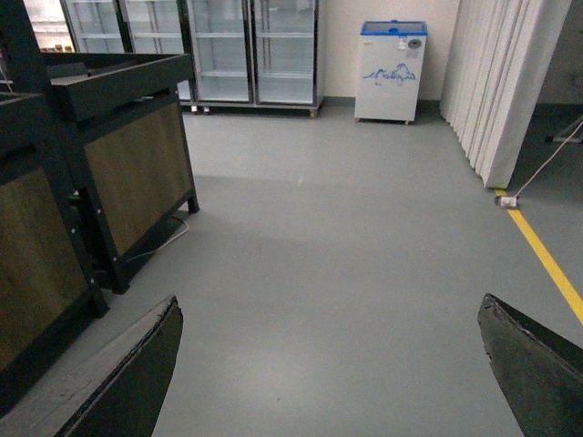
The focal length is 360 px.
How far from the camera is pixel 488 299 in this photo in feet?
0.32

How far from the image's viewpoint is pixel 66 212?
105.5cm

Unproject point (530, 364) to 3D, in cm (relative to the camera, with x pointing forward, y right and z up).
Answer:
(8.0, 5.3, -3.1)

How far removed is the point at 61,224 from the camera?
104.0 cm

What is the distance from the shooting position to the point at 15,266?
2.992 ft

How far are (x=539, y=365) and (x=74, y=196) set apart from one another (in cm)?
127.2

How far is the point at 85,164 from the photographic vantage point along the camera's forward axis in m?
1.10

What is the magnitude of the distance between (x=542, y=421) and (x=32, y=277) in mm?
1161

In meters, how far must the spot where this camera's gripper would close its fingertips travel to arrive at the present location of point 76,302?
1.24

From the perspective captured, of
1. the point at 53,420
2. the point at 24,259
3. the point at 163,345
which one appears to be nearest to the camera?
the point at 53,420

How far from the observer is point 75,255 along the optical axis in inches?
43.19

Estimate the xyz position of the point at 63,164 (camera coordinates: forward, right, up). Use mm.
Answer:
(1030, -656, 168)

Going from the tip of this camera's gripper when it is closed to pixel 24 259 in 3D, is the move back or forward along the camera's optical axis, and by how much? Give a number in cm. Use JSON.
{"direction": "forward", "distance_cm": 83.3}

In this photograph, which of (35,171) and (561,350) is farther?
(35,171)

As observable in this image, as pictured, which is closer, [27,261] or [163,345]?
[163,345]

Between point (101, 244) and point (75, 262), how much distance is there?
4.34 inches

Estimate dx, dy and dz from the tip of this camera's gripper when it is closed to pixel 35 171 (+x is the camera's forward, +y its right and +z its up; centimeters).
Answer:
(84.8, -68.7, 15.8)

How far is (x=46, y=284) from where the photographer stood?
100.5 centimetres

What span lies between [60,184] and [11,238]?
0.20 metres

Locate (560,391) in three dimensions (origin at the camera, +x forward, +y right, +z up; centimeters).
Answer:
(7.3, 5.4, -3.4)

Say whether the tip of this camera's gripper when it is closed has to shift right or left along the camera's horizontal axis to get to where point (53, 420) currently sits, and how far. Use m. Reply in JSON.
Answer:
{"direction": "left", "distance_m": 0.047}

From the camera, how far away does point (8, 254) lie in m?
0.89

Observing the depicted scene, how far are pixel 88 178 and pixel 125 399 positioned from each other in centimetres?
121.6

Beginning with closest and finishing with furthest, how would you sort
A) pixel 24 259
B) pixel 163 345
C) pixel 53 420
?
pixel 53 420, pixel 163 345, pixel 24 259

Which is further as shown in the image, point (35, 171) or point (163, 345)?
point (35, 171)

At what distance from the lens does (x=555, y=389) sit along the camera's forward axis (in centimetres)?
7.4

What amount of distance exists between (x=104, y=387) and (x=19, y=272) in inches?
42.90
